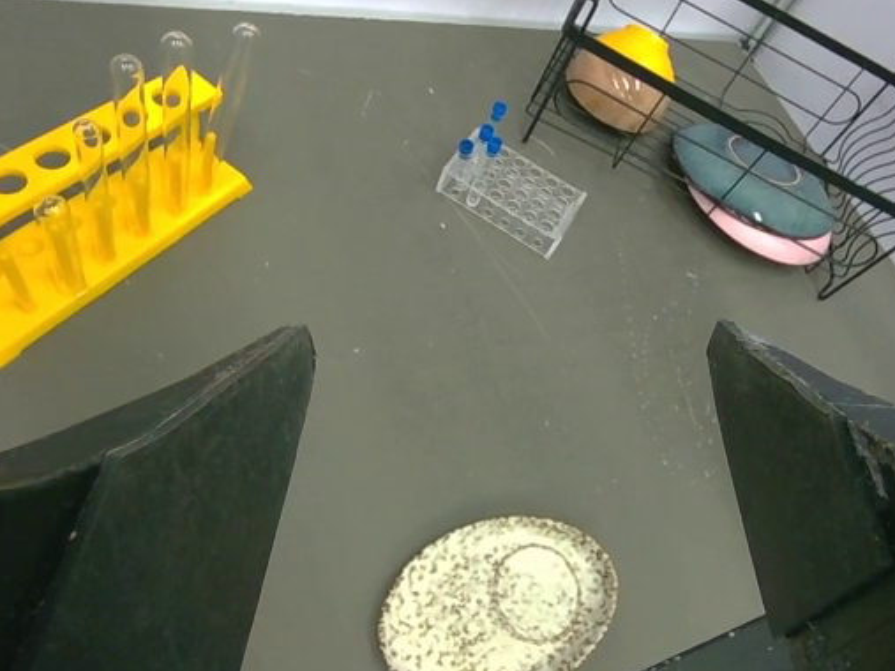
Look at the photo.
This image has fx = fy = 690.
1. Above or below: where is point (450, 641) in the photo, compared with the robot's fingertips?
below
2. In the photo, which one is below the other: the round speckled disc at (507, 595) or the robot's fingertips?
the round speckled disc at (507, 595)
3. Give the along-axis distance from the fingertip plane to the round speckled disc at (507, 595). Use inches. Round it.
2
